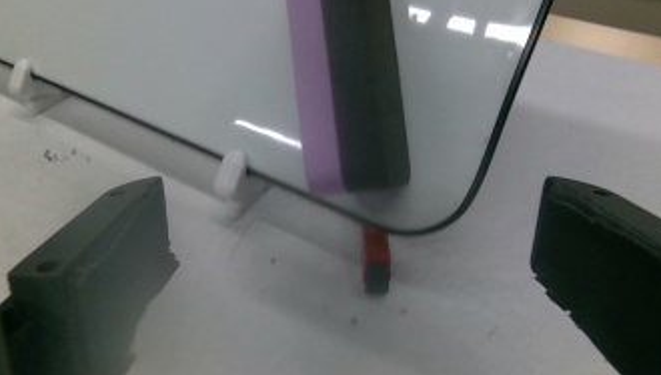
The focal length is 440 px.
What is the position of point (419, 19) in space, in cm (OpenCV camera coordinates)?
(3.6, -6.9, 17.6)

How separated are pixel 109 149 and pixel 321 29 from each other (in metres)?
0.172

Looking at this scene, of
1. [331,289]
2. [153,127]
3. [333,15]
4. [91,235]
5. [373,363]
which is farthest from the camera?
[153,127]

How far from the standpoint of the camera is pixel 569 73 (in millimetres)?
325

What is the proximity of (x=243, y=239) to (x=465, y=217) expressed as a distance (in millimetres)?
113

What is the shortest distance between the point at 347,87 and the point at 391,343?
105mm

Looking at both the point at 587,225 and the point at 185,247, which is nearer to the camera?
the point at 587,225

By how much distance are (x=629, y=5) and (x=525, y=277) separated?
126.3 centimetres

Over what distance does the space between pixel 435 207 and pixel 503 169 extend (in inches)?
3.78

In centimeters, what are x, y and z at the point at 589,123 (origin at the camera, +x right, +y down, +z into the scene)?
(16.7, -4.2, 28.6)

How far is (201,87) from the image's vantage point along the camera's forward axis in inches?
8.34

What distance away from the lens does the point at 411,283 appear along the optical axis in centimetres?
20.0

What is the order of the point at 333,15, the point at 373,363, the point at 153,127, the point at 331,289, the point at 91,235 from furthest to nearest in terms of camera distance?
the point at 153,127
the point at 331,289
the point at 373,363
the point at 333,15
the point at 91,235

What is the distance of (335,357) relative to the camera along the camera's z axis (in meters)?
0.175

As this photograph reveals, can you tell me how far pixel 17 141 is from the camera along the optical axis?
0.254m

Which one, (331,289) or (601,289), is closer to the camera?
(601,289)

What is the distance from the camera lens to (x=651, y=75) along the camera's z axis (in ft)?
1.071

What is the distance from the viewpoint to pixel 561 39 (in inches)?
15.27

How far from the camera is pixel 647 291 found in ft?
0.239

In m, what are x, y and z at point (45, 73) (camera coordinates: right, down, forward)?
(-0.174, -0.070, 0.252)

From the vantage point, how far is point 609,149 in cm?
27.0

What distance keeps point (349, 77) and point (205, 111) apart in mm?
97

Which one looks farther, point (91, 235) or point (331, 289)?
point (331, 289)
